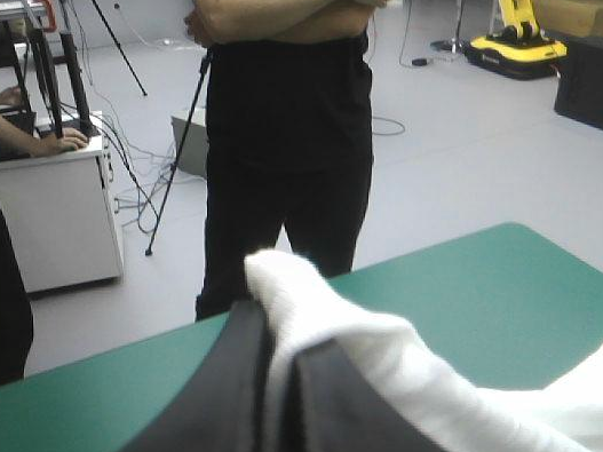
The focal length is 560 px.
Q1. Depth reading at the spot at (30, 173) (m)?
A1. About 1.96m from the camera.

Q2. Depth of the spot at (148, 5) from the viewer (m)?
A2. The depth is 5.04m.

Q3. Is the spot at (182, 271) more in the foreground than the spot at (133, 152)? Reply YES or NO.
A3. YES

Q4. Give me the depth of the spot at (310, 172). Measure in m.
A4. About 1.22m from the camera.

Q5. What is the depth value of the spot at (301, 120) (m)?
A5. The depth is 1.15m.

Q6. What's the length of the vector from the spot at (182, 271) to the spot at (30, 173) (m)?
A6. About 0.70m.

